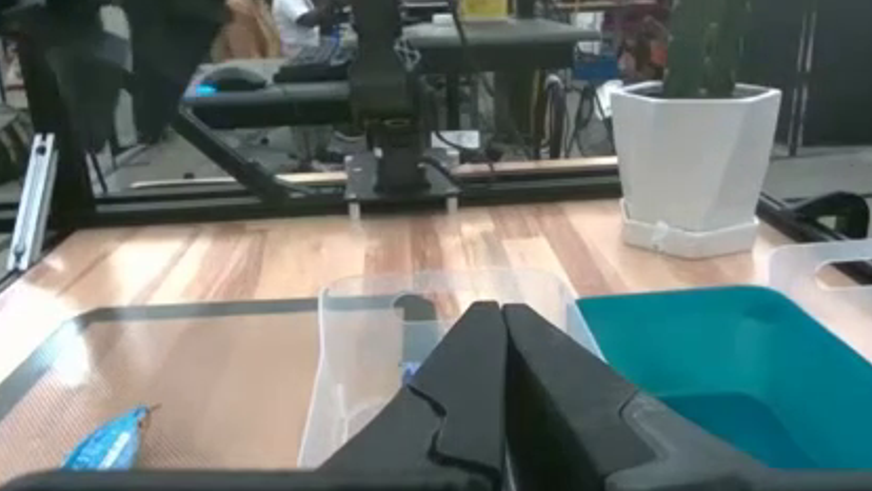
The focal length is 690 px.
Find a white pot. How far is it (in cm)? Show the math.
Location: (691, 142)
Endpoints: (692, 256), (696, 100)
Span in pixels = sqrt((696 - 692)^2 + (256 - 100)^2) = 156 px
Actual span: about 14.1 cm
Depth = focal length * actual span / span in pixels = 690 * 14.1 / 156 = 62.4 cm
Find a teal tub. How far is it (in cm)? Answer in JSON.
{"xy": [723, 350], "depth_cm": 40.6}
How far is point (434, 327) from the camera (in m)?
0.498
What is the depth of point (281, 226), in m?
0.731
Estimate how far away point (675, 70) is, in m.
0.611
